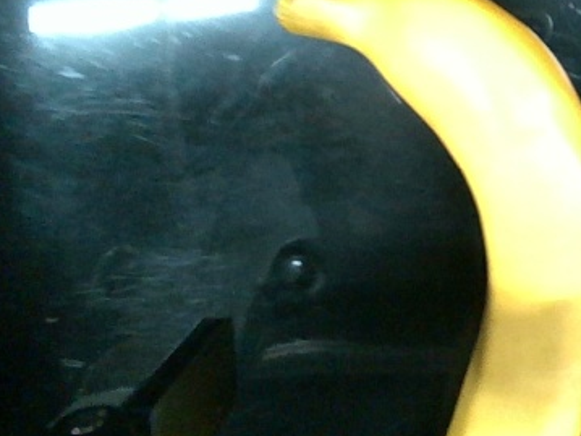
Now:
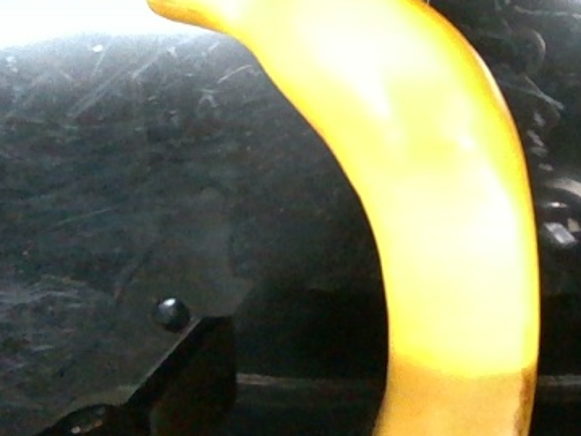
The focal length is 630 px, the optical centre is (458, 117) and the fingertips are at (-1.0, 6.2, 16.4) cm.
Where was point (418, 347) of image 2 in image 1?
[515, 288]
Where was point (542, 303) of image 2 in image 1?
out of view
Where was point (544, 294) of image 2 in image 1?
out of view
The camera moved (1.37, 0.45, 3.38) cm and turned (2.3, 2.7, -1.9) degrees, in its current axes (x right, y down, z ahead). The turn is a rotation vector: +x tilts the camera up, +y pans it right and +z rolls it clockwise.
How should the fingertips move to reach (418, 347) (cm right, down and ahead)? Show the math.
Same point in image 1: (515, 288)
Lens distortion: small
Corrected for the turn = (515, 288) rotated by (-2.3, -2.7, 1.9) degrees = (480, 316)
Disparity in x = 480 - 418 = 62 px
Pixels from centre = 480 - 458 = 22 px
Depth = (focal length * move right - pixels from centre * move ahead) / disparity = (630 * 1.37 - 22 * 3.38) / 62 = (863.1 - 74.36) / 62 = 788.74 / 62 = 12.7 cm
Right of the camera = (x - centre x) * depth / focal length = (418 - 458) * 12.7 / 630 = -0.8 cm
Down from the camera = (y - centre y) * depth / focal length = (347 - 117) * 12.7 / 630 = 4.6 cm
From the fingertips = (right, down, depth) - fingertips = (-0.8, 4.6, 12.7) - (-1.0, 6.2, 16.4) = (0.2, -1.6, -3.7) cm
Would the fingertips close on that exact spot? no
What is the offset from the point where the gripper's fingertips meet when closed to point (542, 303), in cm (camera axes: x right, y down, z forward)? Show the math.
Same point in image 1: out of view, so can't triangulate
Depth by eye ~ 16.8 cm
Right of the camera = (x - centre x) * depth / focal length = (542 - 458) * 16.8 / 630 = 2.2 cm
Down from the camera = (y - centre y) * depth / focal length = (303 - 117) * 16.8 / 630 = 5.0 cm
From the fingertips = (right, down, depth) - fingertips = (2.2, 5.0, 16.8) - (-1.0, 6.2, 16.4) = (3.2, -1.2, 0.4) cm
Would the fingertips close on that exact spot? maybe
